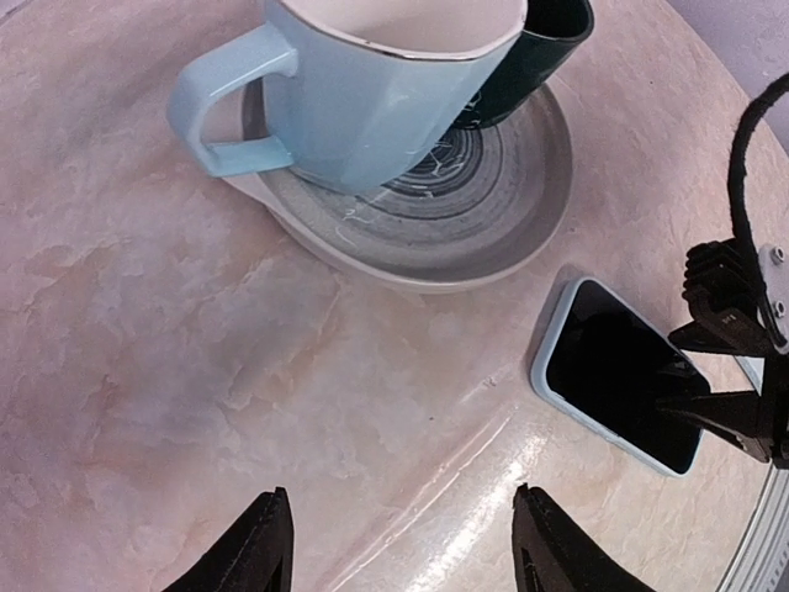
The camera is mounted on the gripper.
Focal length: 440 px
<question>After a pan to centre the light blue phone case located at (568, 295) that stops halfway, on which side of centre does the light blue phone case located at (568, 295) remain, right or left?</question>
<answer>right</answer>
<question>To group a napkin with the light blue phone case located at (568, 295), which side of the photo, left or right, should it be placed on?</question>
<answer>right</answer>
